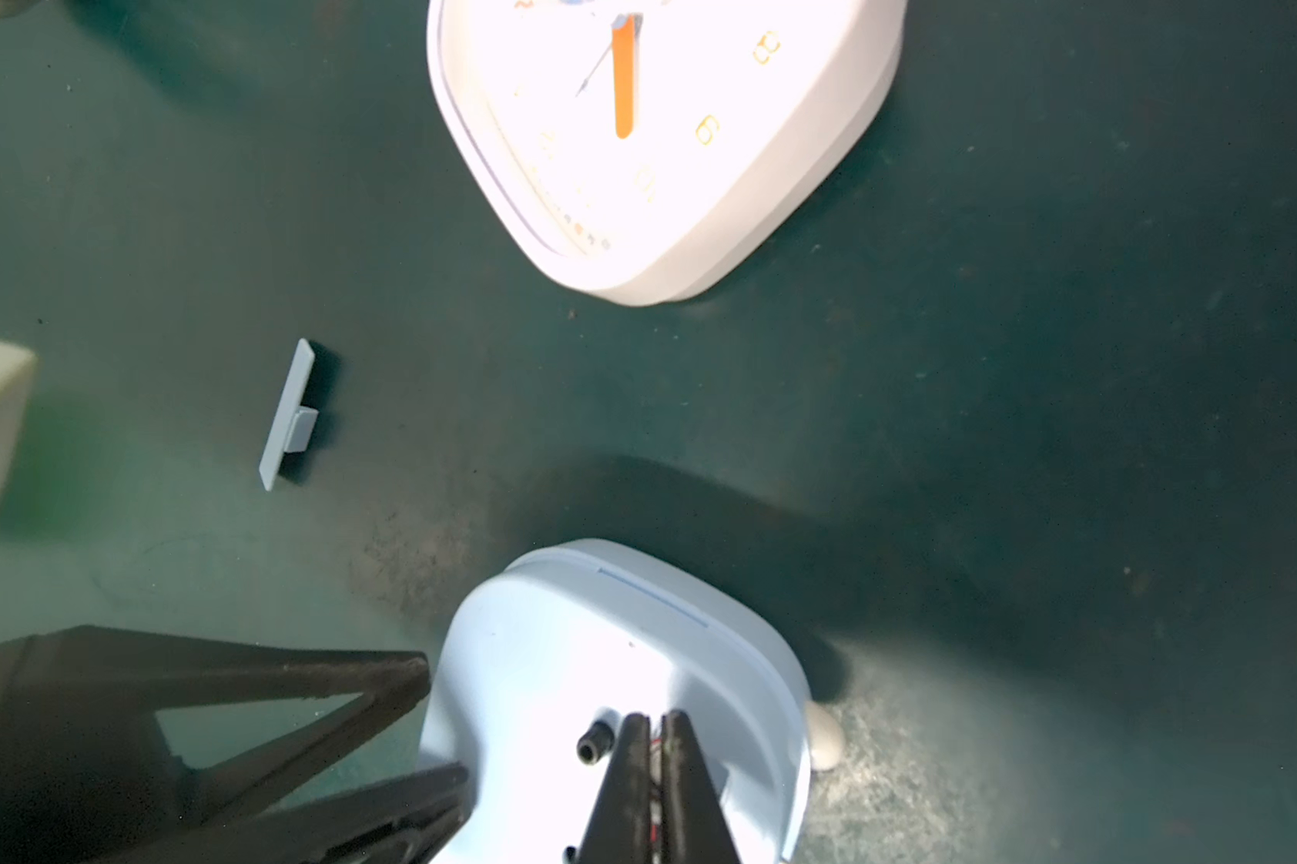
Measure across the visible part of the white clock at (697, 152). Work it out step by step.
Physical size ≈ 8.7 cm
Opposite edges: (461, 152), (846, 152)
Size in the image = 846 − 461 = 385 px
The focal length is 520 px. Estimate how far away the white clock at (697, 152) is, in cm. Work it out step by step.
Distance from the camera = focal length × physical size / size in the image = 520 × 8.7 / 385 = 11.8 cm
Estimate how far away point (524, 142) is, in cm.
12.2
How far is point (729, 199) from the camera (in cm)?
10.1
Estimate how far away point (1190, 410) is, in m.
0.102
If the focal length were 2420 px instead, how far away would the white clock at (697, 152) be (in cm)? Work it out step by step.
Distance from the camera = focal length × physical size / size in the image = 2420 × 8.7 / 385 = 54.7 cm
